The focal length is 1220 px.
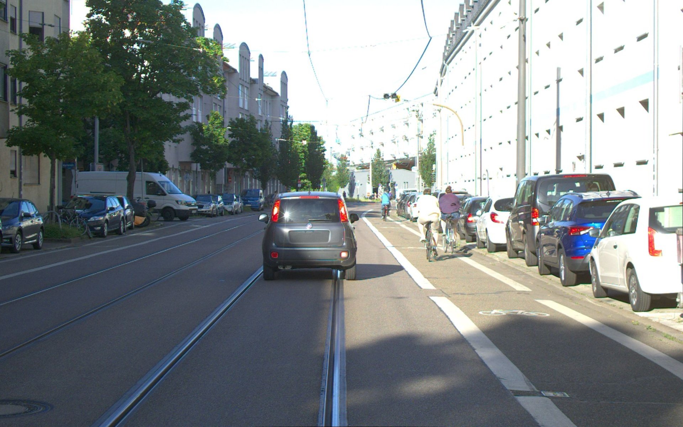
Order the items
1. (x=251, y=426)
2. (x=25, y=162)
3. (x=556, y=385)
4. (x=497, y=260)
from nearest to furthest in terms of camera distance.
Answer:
(x=251, y=426) < (x=556, y=385) < (x=497, y=260) < (x=25, y=162)

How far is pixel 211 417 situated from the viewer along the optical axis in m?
8.27

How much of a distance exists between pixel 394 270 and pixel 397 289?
458 centimetres

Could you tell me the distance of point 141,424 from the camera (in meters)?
7.99

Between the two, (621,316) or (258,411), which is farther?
(621,316)

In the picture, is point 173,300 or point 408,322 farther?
point 173,300

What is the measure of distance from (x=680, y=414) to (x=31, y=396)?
469 centimetres

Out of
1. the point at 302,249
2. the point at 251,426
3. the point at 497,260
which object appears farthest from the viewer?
the point at 497,260

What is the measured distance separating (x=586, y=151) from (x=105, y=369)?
30.3 m

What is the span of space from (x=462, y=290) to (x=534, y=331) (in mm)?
5889

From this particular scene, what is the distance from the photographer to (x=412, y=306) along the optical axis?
1594 centimetres

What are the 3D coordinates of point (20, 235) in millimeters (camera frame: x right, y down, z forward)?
(-8414, 684, 32177)

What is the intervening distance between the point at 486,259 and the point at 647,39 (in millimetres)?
7370

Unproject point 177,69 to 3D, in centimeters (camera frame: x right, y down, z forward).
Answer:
(-719, -617, 5415)

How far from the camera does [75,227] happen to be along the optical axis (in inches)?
1569

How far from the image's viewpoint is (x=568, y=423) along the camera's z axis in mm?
8056

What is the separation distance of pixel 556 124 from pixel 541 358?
1334 inches

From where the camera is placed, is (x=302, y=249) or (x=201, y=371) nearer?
(x=201, y=371)

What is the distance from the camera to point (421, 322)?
46.3ft

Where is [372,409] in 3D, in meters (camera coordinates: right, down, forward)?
(0.23, 1.38, 8.45)

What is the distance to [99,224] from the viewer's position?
41.5m

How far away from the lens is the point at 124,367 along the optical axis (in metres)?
10.4

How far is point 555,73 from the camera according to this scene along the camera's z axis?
146ft
